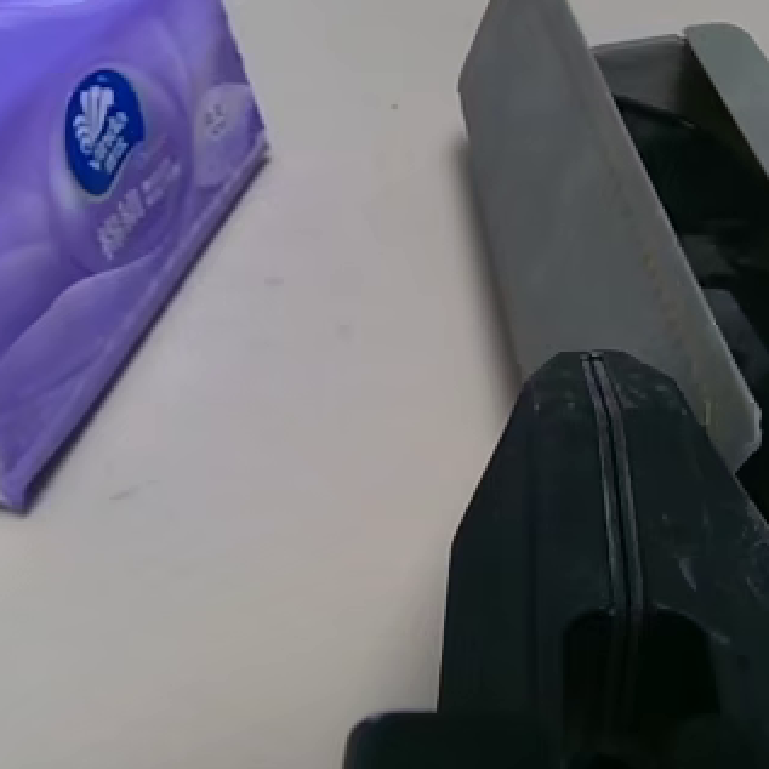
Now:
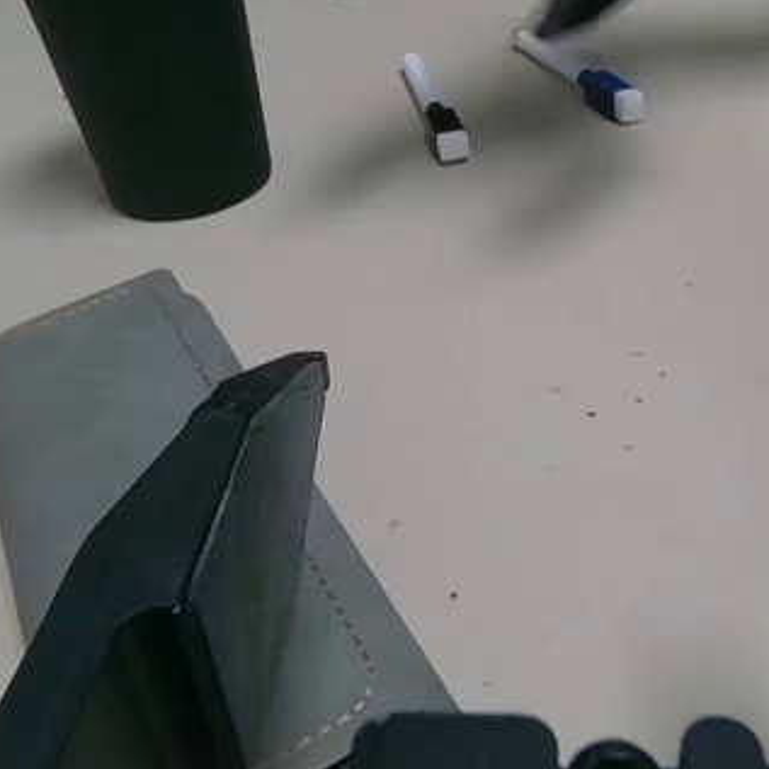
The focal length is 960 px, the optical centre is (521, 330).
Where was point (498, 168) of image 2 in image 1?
out of view
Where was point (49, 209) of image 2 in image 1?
out of view
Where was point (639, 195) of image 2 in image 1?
out of view
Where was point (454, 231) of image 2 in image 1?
out of view
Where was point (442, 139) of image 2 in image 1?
out of view
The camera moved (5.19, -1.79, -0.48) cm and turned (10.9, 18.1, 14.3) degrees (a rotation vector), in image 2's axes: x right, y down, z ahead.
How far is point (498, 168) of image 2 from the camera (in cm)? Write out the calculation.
Same point in image 1: out of view, so can't triangulate
Estimated depth: about 35.6 cm
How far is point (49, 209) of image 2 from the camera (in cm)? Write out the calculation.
Same point in image 1: out of view, so can't triangulate
Estimated depth: about 35.7 cm
